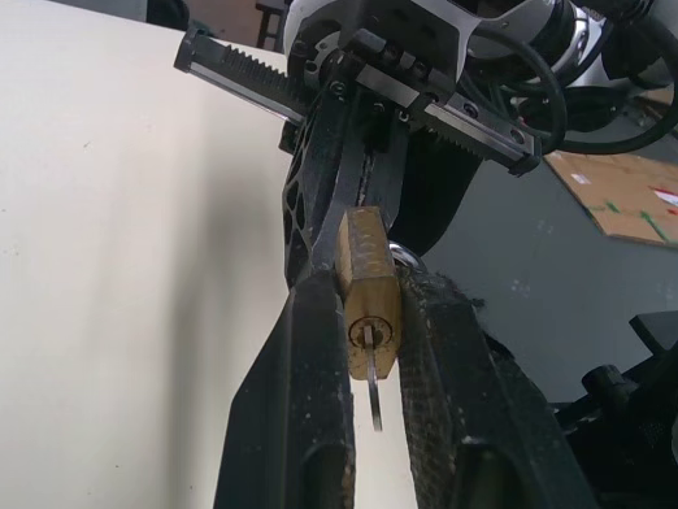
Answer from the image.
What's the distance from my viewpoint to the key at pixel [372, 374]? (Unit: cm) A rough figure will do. 9cm
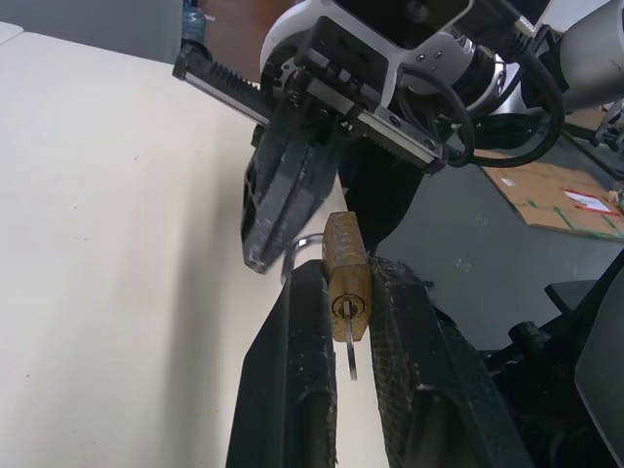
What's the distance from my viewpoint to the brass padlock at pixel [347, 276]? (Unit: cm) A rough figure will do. 9cm
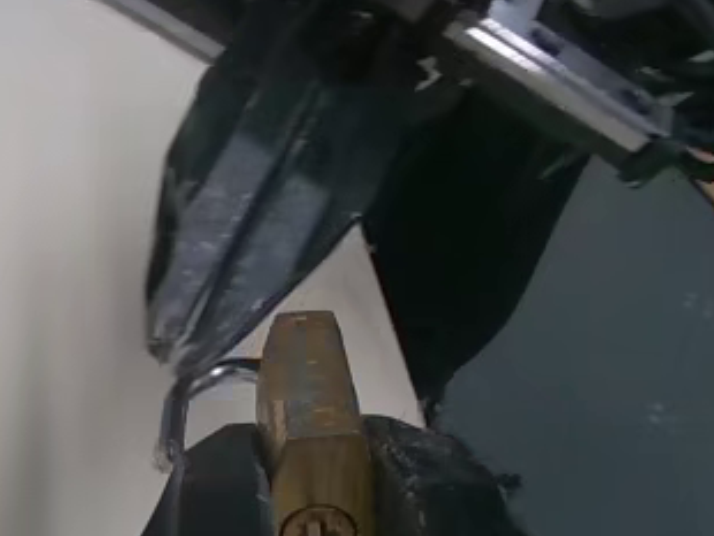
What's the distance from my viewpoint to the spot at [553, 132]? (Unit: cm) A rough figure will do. 17cm
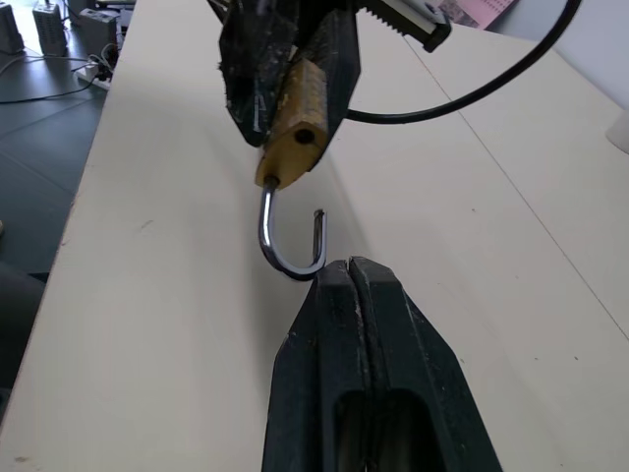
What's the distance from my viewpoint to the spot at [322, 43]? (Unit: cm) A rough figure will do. 11cm
